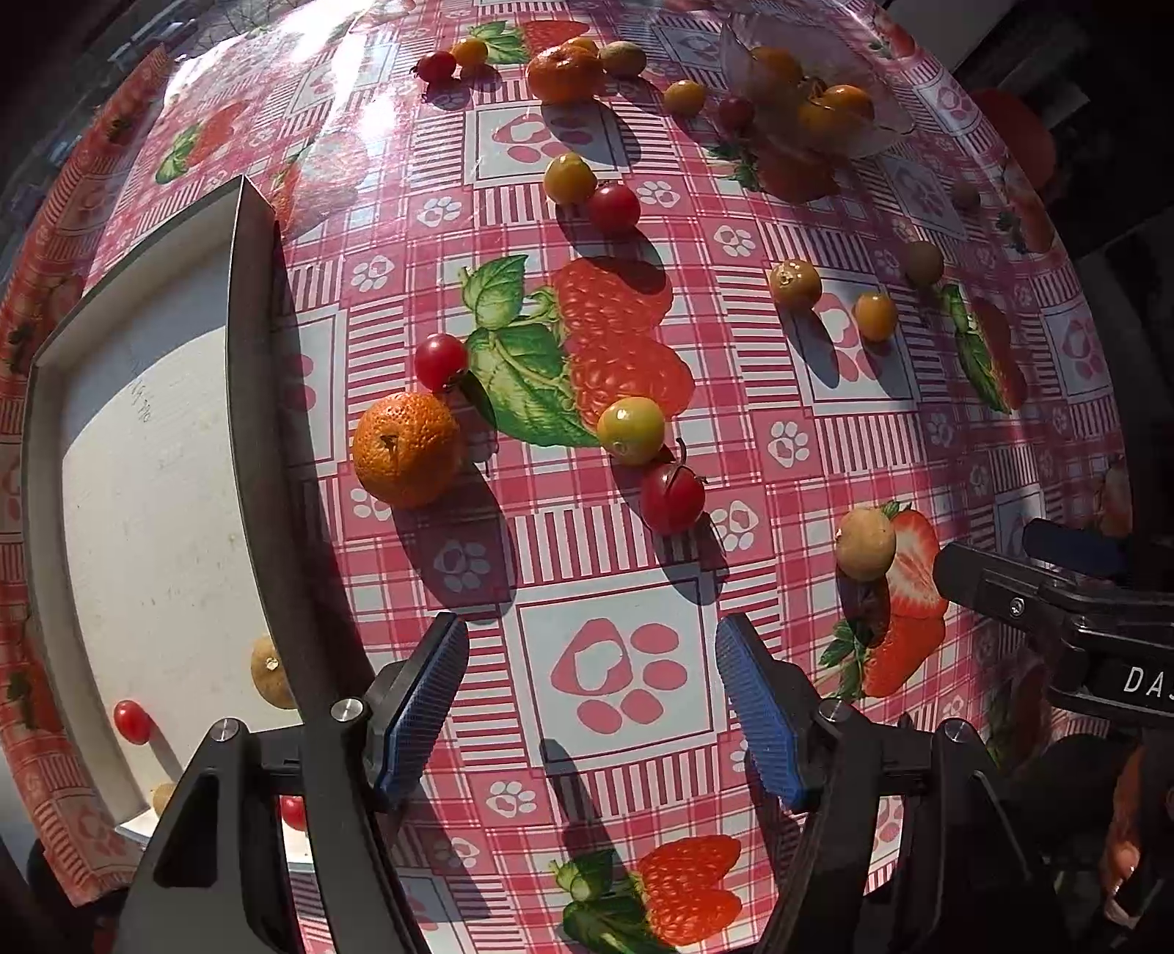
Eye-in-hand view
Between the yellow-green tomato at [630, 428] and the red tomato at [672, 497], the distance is one inch.
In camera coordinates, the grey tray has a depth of five inches.
